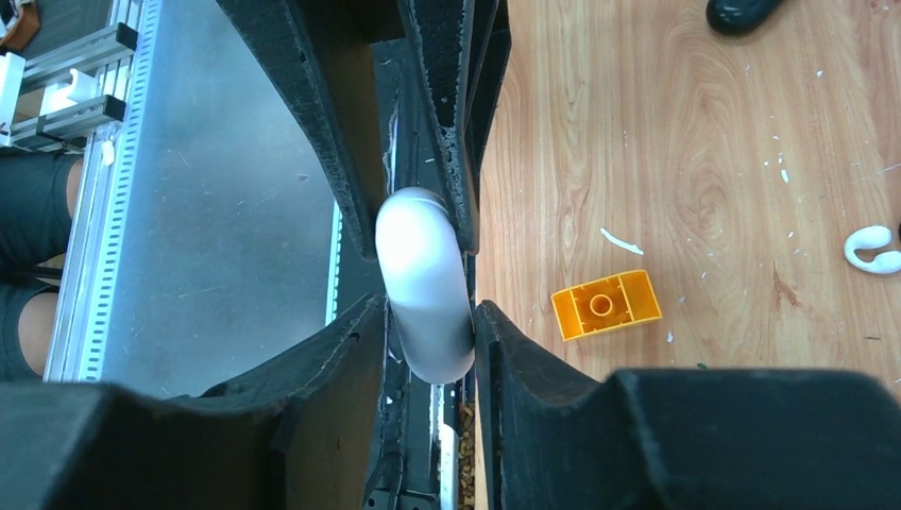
<question>What's the biggest dimension of the orange block located at x=611, y=303?</question>
<answer>0.06 metres</answer>
<question>Is the orange block located at x=611, y=303 more than 0.02 metres in width? True or false?</question>
<answer>True</answer>
<question>I want to know how far the orange block located at x=611, y=303 is from the camera.</question>
<answer>0.28 metres</answer>
